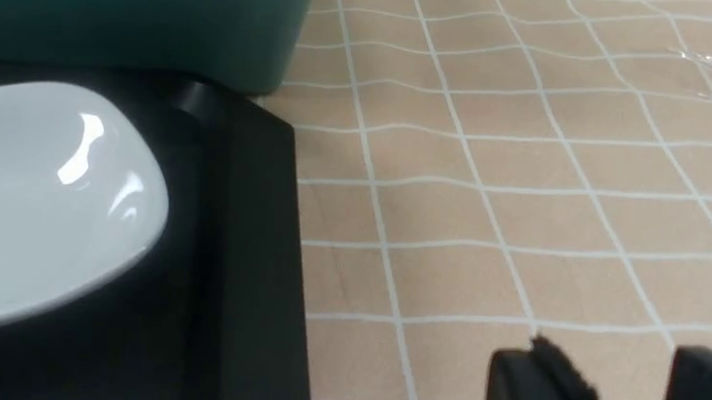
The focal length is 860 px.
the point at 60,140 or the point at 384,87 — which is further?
the point at 384,87

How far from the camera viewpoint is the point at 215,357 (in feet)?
0.858

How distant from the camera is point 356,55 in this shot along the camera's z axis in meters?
0.460

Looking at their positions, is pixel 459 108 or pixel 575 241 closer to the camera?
pixel 575 241

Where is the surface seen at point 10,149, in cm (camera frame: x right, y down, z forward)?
(-13.7, -2.0, 33.2)

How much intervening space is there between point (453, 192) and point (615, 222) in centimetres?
6.7

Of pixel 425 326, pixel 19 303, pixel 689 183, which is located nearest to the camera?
pixel 19 303

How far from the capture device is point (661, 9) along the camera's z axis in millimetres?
541

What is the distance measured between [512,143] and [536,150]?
1.1cm

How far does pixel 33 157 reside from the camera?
1.091 ft

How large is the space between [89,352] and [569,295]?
176 millimetres

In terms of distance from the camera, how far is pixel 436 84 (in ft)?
1.458

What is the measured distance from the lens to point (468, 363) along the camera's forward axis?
0.297 m

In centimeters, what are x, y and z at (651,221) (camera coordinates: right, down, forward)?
(12.3, 0.9, 37.1)

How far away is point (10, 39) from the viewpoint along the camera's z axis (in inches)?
14.93

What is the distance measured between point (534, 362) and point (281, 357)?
16.6 cm

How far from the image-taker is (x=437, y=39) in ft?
1.593

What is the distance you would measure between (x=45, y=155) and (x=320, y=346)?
13.5cm

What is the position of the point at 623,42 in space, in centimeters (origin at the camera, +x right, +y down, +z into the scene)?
(15.2, -9.0, 50.3)

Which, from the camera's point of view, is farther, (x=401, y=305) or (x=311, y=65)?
(x=311, y=65)

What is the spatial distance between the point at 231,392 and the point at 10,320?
6.8 cm

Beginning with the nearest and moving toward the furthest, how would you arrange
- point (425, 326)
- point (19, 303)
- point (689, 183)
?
1. point (19, 303)
2. point (425, 326)
3. point (689, 183)

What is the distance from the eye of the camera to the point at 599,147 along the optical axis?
0.413 m
